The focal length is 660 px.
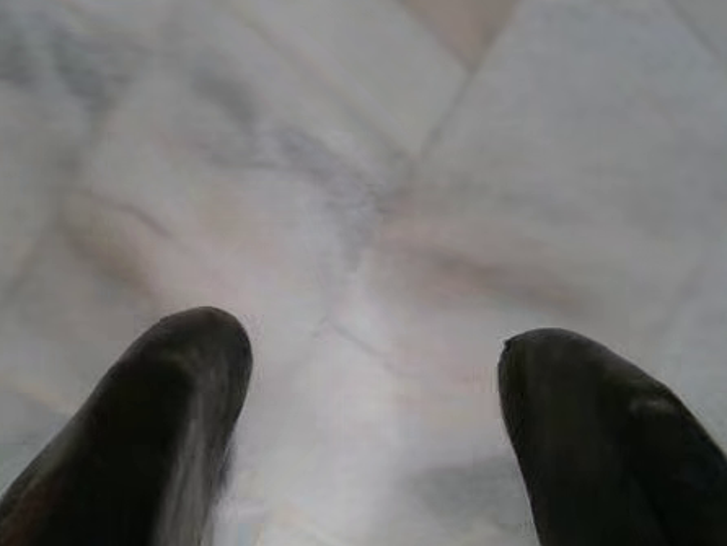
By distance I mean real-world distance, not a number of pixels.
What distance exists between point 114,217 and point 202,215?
0.084 m

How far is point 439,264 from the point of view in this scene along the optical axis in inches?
26.30

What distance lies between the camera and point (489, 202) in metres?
0.682

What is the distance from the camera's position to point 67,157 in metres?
0.601

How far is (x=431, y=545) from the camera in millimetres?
642

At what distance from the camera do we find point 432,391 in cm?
65.7

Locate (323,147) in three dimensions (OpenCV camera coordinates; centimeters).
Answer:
(-4.2, -12.5, 65.2)

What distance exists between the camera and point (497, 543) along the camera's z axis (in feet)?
2.151

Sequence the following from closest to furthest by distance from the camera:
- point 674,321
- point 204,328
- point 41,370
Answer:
point 204,328 → point 41,370 → point 674,321

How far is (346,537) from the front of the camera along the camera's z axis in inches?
24.67

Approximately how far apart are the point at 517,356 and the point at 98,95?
0.611 metres

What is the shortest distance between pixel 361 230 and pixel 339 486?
257 mm

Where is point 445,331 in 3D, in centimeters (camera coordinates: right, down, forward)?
(8.2, 6.0, 66.4)

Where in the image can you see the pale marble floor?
(447,170)

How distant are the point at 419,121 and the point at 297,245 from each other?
18.0 cm

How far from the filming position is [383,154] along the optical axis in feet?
2.178

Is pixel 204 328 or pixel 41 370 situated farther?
pixel 41 370

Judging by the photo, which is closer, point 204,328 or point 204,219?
point 204,328
